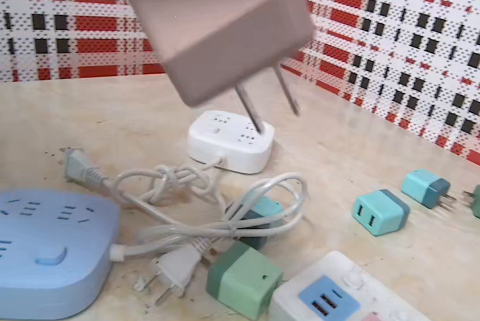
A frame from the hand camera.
Camera stays still; the teal plug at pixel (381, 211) moves. Right or left to be horizontally centred?
=> left
Is the teal plug narrower than a width of 2 cm?
=> No
